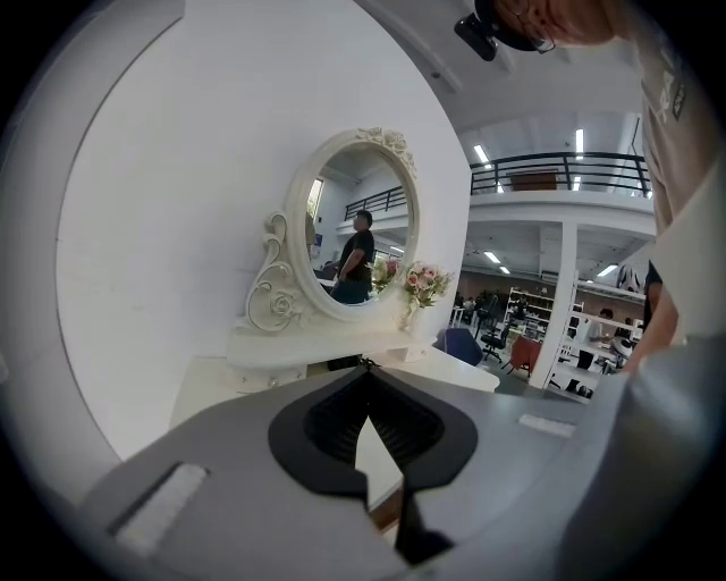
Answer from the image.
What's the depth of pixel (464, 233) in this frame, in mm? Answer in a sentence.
Pixel (464, 233) lies at roughly 1065mm from the camera.
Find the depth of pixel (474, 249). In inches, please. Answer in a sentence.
Pixel (474, 249) has a depth from the camera of 172.7in.
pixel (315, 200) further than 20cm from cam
Yes.
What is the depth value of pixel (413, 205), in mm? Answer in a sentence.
The z-distance from the camera to pixel (413, 205) is 644mm.
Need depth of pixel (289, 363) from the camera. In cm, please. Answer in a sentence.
Relative to the camera, pixel (289, 363) sits at a depth of 33.3cm.
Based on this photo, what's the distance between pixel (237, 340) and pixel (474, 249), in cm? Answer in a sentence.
The direct distance between pixel (237, 340) and pixel (474, 249) works out to 548.7cm.
